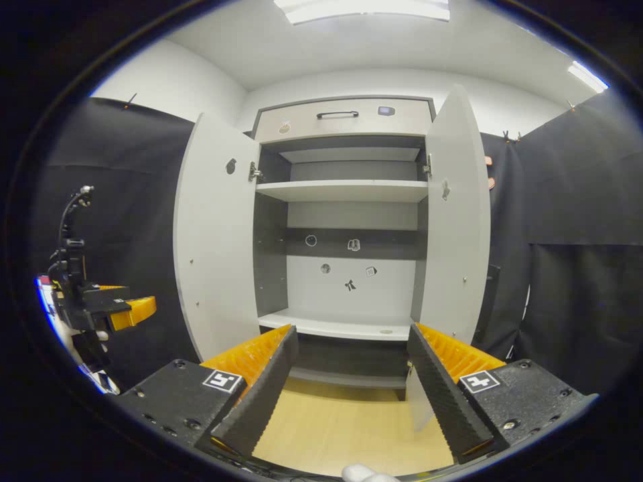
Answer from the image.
Is the dark handle @ (338, 114) nearer than 200 millimetres to the camera or not?
Answer:
no
Let me know the depth of point (374, 396). No need to be exact. Spell it out.
Answer:
five hundred eighty-two millimetres
Figure out the depth difference between point (324, 389) and the closer point (439, 312)
No need to be exact. Spell it out.
Answer:
two hundred ninety-four millimetres
I want to know how far point (188, 174) is from the camera. No need to be exact. Spell it out.
Answer:
three hundred thirty millimetres
Ranking point (366, 288) and point (289, 146) by distance from the camera, which comes out farther?
Answer:
point (366, 288)
distance point (188, 174) and the dark handle @ (338, 114)
No need to be exact. Spell it out.
Answer:
four hundred forty-four millimetres
